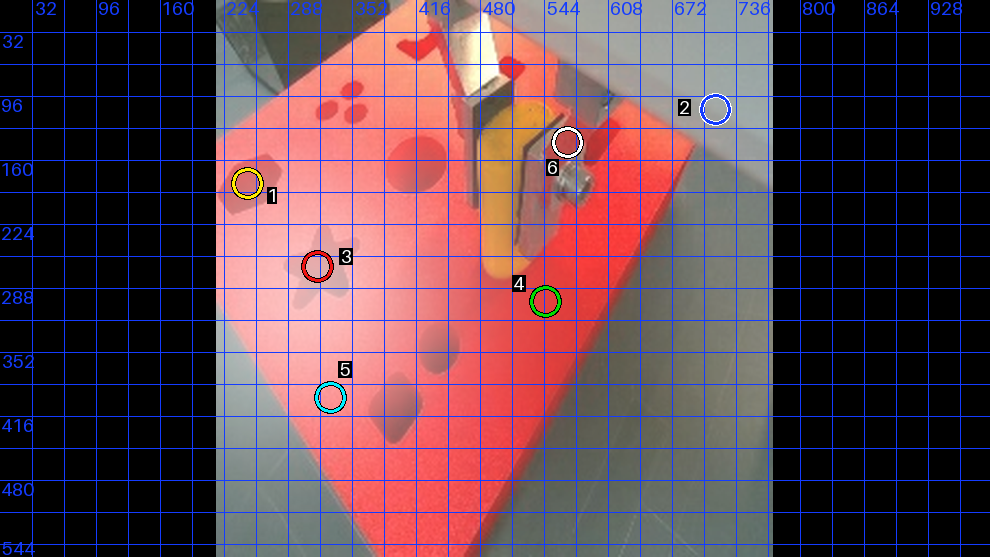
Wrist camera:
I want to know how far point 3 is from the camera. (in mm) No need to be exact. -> 176 mm
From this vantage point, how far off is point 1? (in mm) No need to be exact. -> 204 mm
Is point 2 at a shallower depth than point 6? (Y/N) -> Y
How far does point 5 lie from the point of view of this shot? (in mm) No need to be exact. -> 137 mm
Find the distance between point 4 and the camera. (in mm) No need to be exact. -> 152 mm
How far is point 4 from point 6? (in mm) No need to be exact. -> 62 mm
